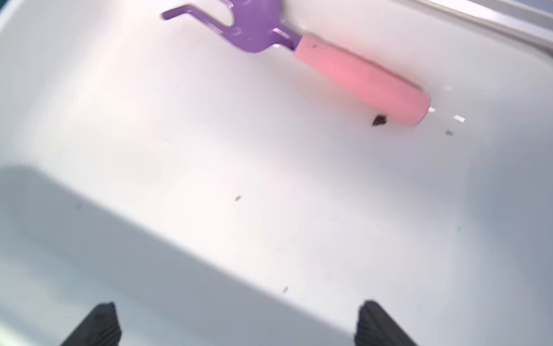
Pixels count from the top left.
Input: How far are the hand rake near column 259, row 13 and the storage box near column 189, row 169 from each other in cm? Just the number.
Output: 11.8
Input: Please tell me the depth of the pink handle near column 363, row 83 as seen from the camera. Answer in cm. Just the number.
Output: 25.6
Input: Could you estimate how far the storage box near column 189, row 169 is from the camera in cm? Just the number.
Output: 25.4
